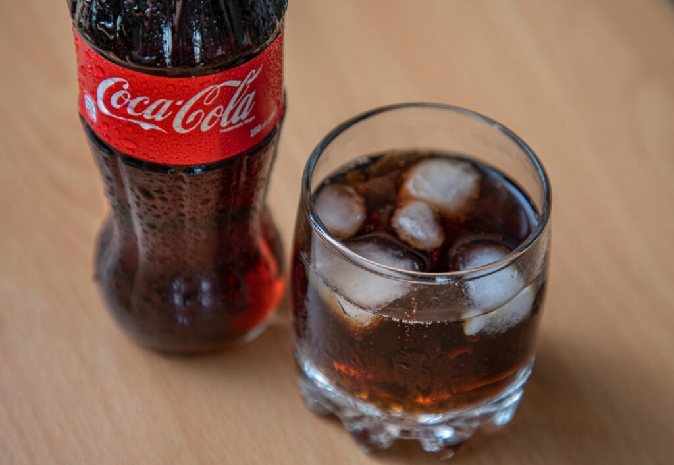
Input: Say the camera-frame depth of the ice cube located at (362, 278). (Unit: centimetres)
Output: Approx. 42.3 centimetres.
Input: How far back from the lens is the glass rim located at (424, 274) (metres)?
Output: Approx. 0.410 metres.
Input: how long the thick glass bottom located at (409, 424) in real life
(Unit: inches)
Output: Approx. 2.6 inches.
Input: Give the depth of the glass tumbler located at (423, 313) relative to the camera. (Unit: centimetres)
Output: Approx. 42.2 centimetres.
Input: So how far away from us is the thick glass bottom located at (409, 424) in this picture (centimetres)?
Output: Approx. 45.4 centimetres.
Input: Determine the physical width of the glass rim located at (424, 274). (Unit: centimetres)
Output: Approx. 7.4 centimetres.
